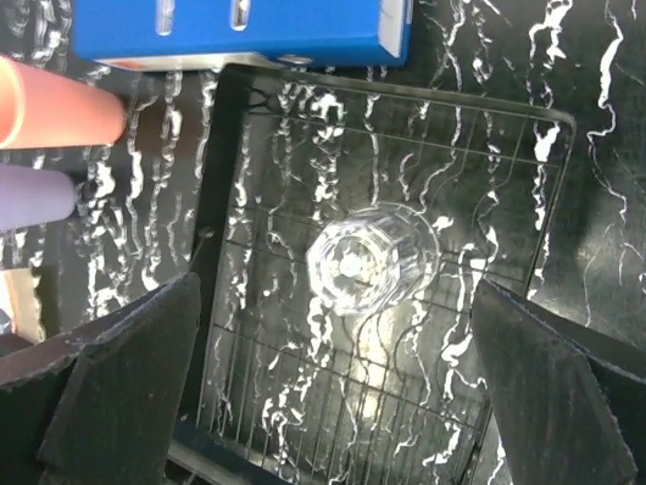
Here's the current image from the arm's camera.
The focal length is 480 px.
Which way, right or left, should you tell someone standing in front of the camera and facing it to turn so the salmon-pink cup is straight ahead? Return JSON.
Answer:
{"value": "right"}
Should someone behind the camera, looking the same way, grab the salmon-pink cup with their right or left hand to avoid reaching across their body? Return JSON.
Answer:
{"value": "left"}
